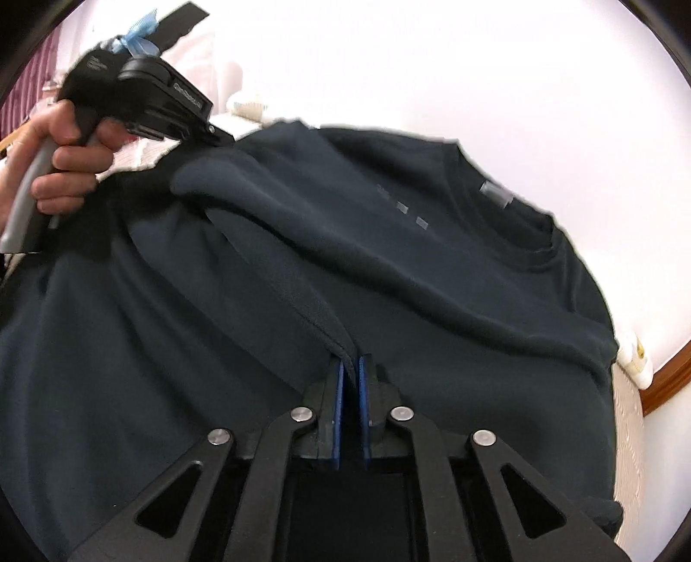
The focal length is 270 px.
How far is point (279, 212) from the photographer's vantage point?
14.7 centimetres

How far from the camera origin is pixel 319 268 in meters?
0.152

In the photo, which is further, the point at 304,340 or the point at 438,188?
the point at 438,188

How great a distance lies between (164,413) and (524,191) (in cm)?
42.6

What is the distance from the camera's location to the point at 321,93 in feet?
1.106

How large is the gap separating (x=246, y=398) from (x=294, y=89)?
458 mm

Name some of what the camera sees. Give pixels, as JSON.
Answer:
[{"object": "shirt", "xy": [432, 281]}]

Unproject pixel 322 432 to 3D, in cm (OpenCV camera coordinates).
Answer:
(-0.8, 4.3, 7.4)

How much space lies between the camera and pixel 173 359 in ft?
0.349

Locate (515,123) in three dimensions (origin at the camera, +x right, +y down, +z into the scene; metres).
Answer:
(0.216, -0.218, 0.246)

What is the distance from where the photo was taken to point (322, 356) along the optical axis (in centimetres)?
12.3

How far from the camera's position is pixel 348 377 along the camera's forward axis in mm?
115

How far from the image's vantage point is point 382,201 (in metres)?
0.210

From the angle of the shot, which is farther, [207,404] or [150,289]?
[150,289]

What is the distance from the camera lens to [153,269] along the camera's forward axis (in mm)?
129

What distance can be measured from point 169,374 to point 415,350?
12.7 cm

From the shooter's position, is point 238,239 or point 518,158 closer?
point 238,239

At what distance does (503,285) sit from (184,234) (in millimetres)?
238
